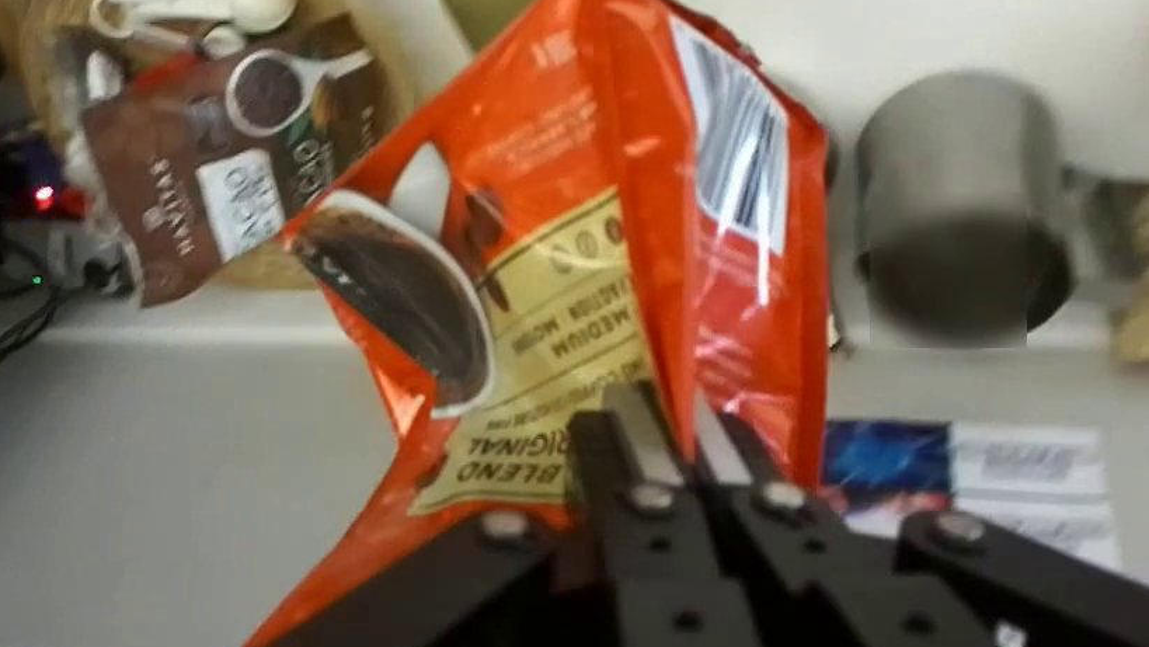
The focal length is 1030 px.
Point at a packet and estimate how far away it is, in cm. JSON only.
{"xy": [225, 143], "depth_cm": 61.1}
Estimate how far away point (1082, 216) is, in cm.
55.9
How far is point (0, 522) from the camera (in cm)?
70.4
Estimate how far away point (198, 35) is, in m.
0.659
